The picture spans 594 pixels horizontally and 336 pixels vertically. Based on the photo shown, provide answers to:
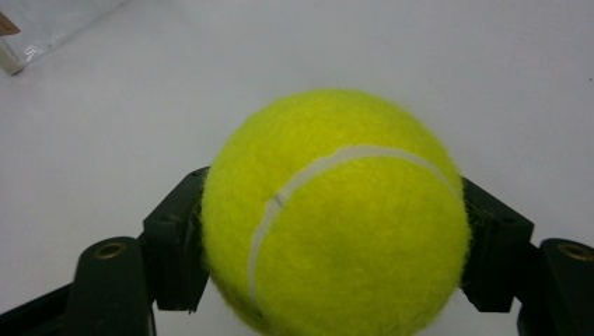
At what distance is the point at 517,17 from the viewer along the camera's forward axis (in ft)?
0.725

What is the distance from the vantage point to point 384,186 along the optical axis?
0.057 metres

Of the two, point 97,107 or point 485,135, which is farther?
point 97,107

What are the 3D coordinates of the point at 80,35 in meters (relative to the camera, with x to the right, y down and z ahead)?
(-0.172, -0.105, 0.241)

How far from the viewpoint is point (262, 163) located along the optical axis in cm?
6.1

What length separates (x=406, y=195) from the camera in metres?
0.058

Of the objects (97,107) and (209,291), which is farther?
(97,107)

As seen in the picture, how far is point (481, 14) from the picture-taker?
0.734ft

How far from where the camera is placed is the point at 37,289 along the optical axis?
0.583 ft

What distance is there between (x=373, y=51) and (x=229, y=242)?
0.198 meters

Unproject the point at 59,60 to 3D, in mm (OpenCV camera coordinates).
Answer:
(-183, -83, 234)

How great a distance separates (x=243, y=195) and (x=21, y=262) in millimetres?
205

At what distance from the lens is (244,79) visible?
218 mm

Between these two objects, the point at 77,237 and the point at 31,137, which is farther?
the point at 31,137

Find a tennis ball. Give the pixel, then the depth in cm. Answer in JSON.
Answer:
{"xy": [336, 213], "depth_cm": 5.6}

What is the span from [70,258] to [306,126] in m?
0.194

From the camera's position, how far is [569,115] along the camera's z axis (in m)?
0.194

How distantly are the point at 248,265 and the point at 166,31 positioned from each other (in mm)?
236
